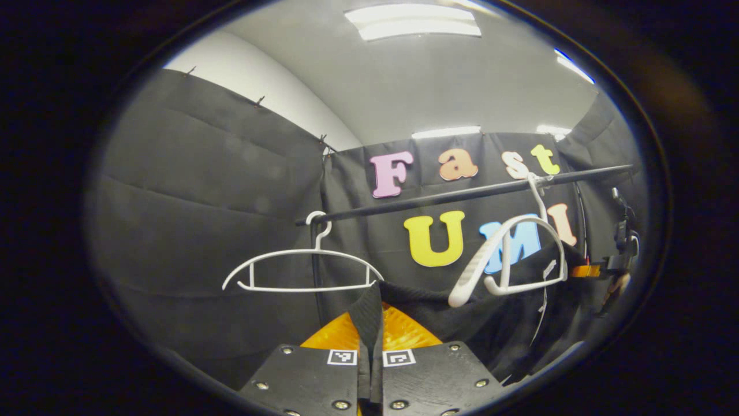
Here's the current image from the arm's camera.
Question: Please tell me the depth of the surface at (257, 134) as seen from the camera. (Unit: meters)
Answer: 0.87 meters.

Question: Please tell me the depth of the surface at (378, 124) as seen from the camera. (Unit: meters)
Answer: 2.73 meters.

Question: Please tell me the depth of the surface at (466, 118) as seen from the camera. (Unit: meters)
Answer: 2.28 meters.

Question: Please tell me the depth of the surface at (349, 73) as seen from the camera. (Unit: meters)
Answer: 1.69 meters.

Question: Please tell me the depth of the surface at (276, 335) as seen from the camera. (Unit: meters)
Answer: 0.68 meters.

